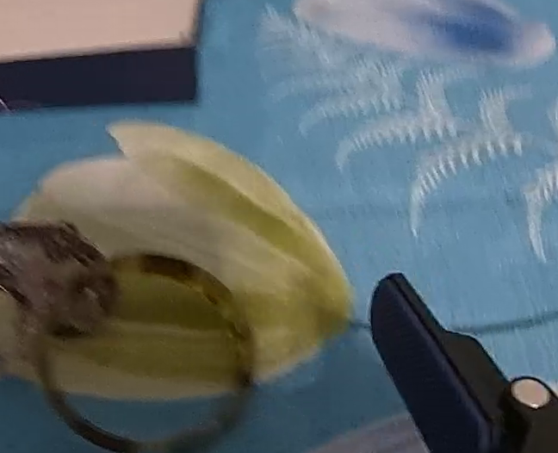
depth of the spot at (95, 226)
approx. 7.2 inches
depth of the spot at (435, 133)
approx. 8.5 inches
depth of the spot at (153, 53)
approx. 8.2 inches
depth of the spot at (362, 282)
approx. 6.7 inches
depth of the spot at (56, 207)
approx. 7.5 inches
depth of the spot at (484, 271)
approx. 6.7 inches
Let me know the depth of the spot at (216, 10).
approx. 11.3 inches
